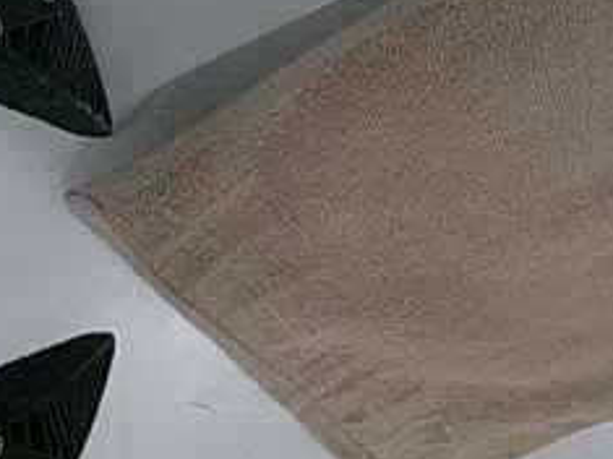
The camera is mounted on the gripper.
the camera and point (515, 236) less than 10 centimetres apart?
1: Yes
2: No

2

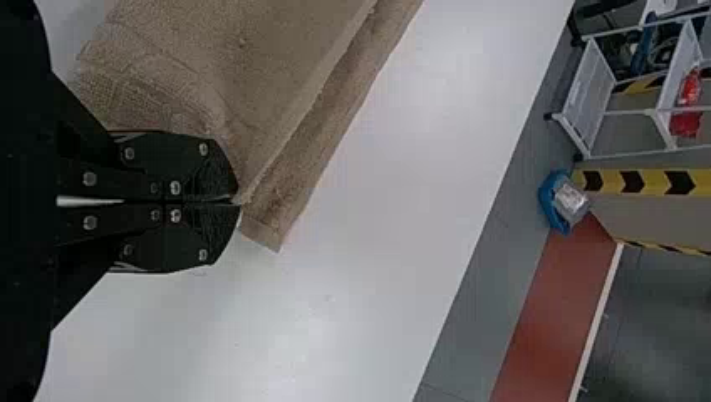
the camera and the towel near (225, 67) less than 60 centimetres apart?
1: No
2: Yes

2

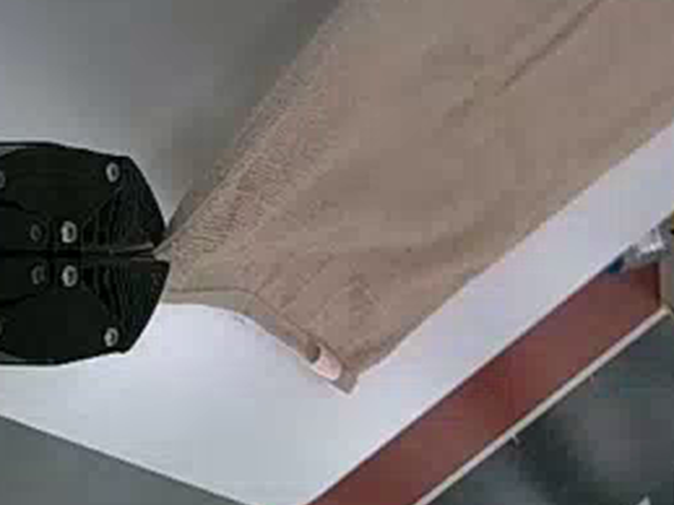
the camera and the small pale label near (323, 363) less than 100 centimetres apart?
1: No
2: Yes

2

